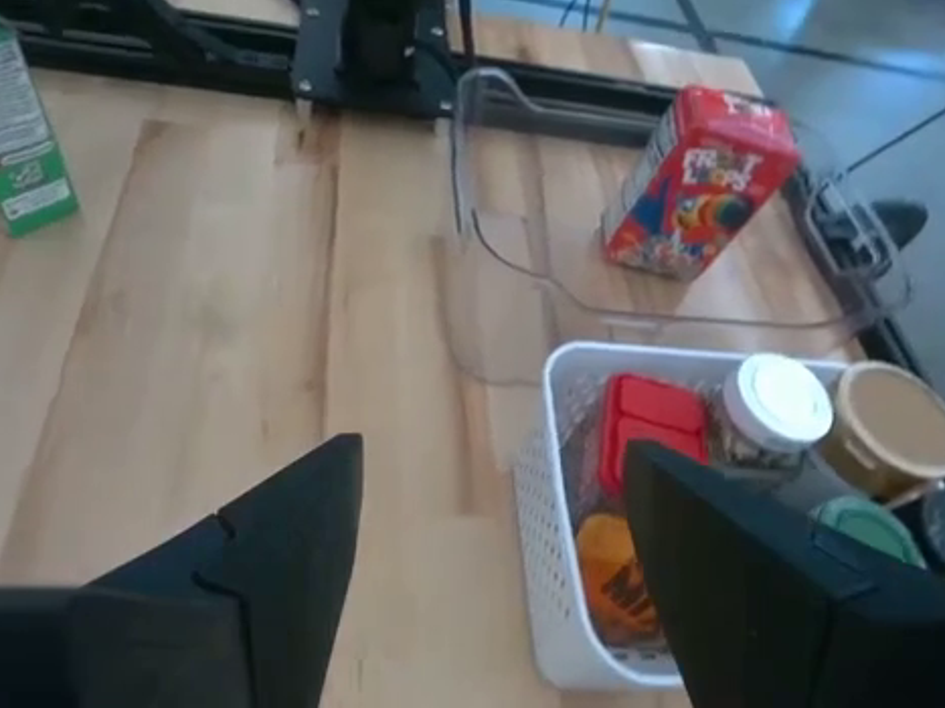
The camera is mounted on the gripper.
Operator: Width of the white-lidded jar at pixel (776, 401) greater than 0.036 m? Return a boolean.
Robot: true
Operator: Let me know the depth of the white-lidded jar at pixel (776, 401).
Robot: 0.282 m
